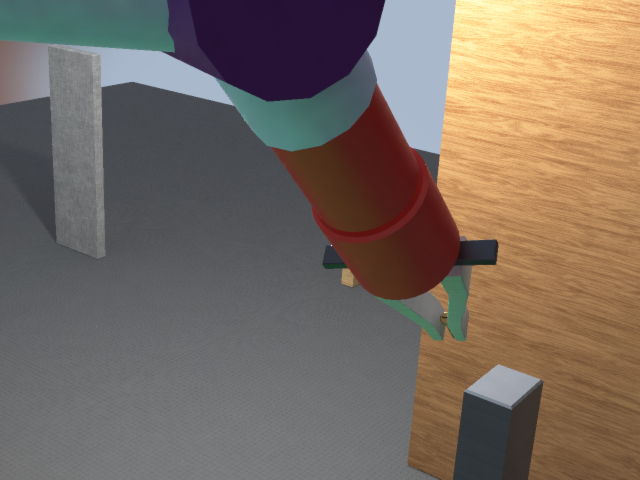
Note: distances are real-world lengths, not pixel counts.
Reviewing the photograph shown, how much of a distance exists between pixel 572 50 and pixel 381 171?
162.7 cm

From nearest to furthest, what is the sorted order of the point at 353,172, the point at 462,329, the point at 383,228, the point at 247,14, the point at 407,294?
1. the point at 247,14
2. the point at 353,172
3. the point at 383,228
4. the point at 407,294
5. the point at 462,329

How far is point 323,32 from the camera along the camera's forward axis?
13.19 inches

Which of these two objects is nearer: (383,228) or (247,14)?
(247,14)

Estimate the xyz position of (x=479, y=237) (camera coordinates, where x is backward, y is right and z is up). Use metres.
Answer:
(-2.177, 0.361, 0.006)

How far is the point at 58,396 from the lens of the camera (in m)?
2.698

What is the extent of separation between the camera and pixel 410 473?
244.7 cm

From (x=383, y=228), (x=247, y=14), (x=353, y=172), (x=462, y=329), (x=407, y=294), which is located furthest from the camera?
(x=462, y=329)

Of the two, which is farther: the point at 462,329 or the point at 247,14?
the point at 462,329

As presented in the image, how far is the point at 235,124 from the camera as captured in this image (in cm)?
565.6

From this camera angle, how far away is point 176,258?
3689 mm

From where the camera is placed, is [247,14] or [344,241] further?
[344,241]

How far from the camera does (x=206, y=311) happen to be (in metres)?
3.266

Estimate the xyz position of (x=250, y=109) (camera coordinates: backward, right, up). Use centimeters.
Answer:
(-38.2, -2.8, 5.2)

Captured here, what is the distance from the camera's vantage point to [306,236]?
3.991 metres

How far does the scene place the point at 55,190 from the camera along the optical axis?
3.675 m

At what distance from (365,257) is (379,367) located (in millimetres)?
2535

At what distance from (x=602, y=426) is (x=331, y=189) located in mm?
1853

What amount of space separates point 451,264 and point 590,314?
1.659 meters

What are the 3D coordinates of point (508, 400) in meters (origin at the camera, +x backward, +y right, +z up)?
(-1.659, 0.325, -0.277)

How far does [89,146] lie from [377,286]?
314.5 centimetres

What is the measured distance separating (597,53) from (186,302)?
72.28 inches

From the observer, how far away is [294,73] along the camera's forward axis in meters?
0.335
